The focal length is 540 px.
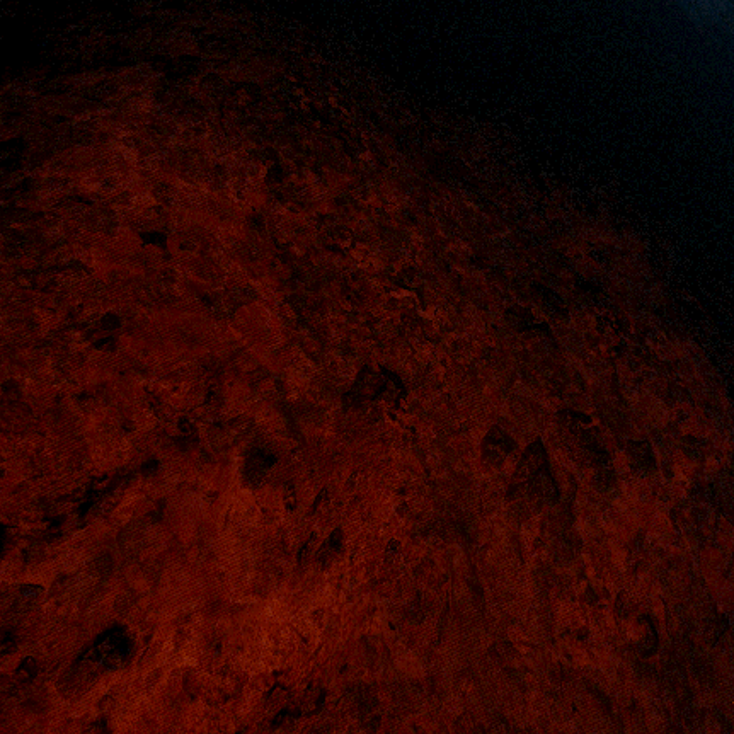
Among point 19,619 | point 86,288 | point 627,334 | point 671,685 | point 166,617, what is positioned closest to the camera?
point 19,619

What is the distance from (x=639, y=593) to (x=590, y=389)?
794mm

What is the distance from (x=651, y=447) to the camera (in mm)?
2244

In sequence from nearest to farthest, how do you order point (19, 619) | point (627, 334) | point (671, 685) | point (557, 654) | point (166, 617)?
point (19, 619) < point (166, 617) < point (557, 654) < point (671, 685) < point (627, 334)

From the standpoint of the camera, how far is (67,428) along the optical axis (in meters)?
1.58

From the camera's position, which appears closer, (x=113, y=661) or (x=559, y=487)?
(x=113, y=661)

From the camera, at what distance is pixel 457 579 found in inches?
72.6

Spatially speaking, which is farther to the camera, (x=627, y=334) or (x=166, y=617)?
(x=627, y=334)

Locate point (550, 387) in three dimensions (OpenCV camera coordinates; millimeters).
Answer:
(774, 79, 2222)

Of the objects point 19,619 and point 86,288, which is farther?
point 86,288

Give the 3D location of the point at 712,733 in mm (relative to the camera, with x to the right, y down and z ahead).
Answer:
(1258, 1316, 1974)

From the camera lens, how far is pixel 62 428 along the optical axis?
62.6 inches

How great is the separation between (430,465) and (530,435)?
0.46 m

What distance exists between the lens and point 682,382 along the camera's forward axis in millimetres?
2449

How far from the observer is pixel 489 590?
1854 millimetres

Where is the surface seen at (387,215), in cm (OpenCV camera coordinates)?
(9, -63, 220)

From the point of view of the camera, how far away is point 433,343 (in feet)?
6.87

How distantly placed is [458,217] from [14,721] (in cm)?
219

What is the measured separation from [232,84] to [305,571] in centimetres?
178

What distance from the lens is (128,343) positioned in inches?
68.1

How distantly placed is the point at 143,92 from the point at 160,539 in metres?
1.54

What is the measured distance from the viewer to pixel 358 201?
2.17m

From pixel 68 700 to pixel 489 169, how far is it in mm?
2566
